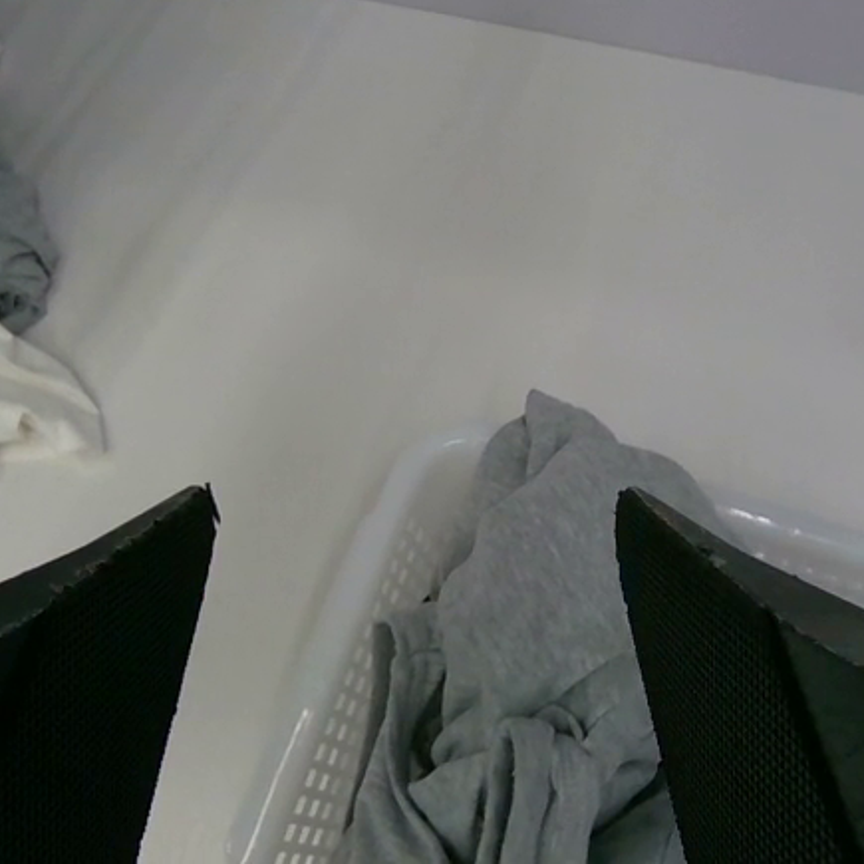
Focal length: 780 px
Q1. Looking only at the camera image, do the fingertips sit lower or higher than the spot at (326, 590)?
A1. higher

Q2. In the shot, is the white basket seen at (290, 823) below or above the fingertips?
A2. below

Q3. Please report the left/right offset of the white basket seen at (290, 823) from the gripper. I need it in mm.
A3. left 50 mm

